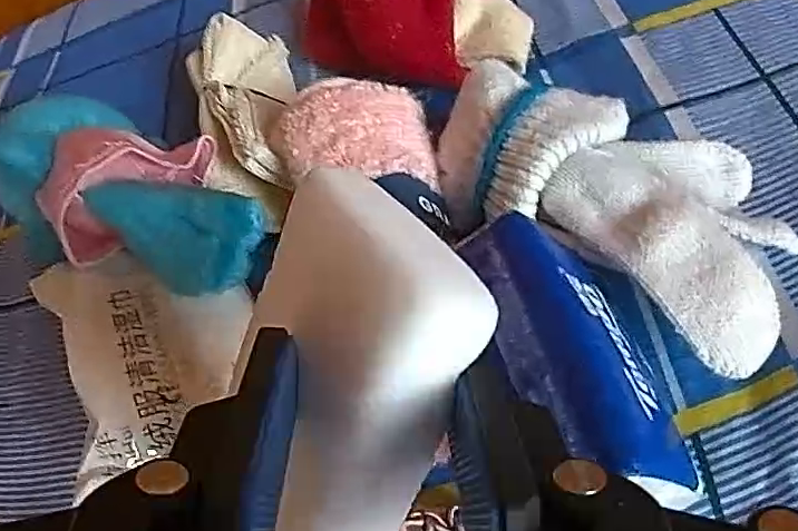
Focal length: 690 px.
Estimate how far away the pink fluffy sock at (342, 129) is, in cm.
22.9
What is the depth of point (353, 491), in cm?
10.8
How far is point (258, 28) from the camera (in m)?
0.35
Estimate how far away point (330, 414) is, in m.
0.11
